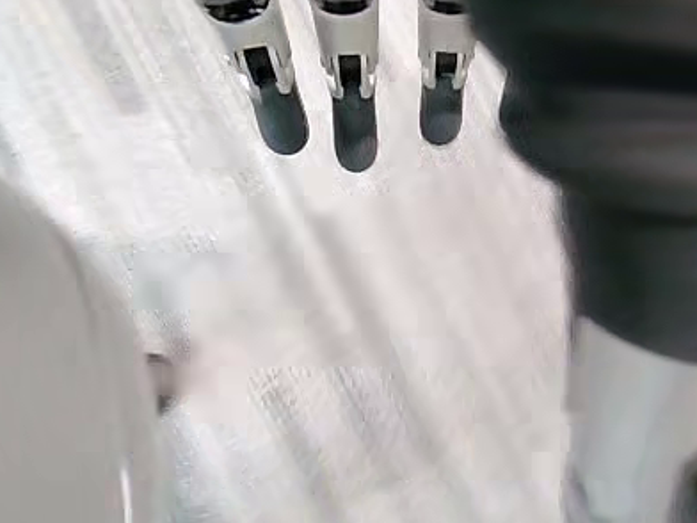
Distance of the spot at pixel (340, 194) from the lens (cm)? about 58.1 cm
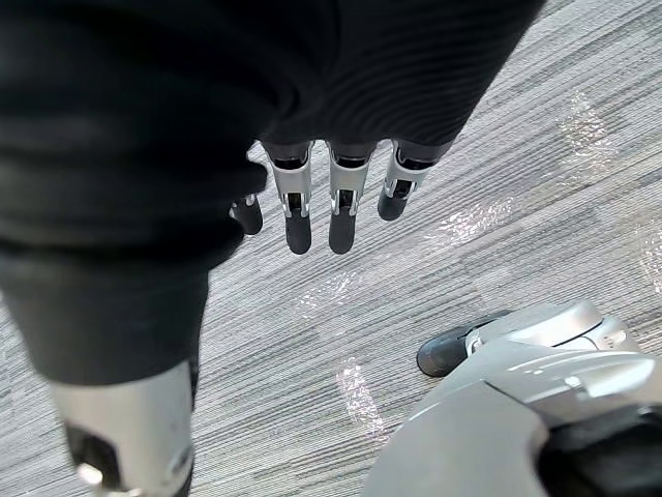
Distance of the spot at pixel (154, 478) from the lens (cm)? about 7.0 cm
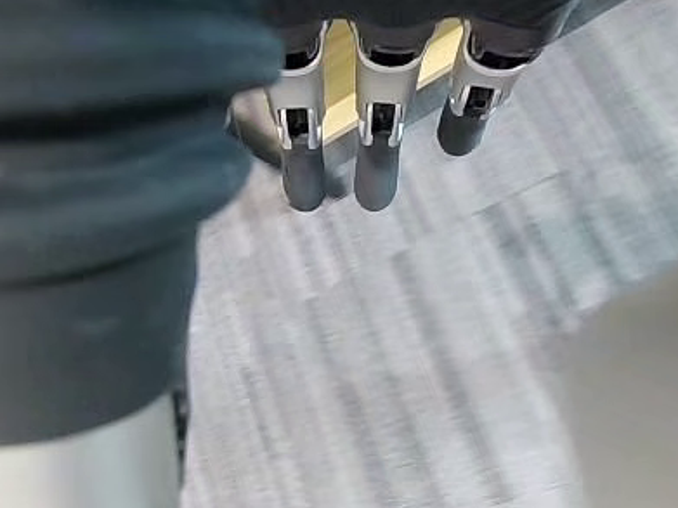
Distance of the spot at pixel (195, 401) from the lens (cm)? about 66.9 cm
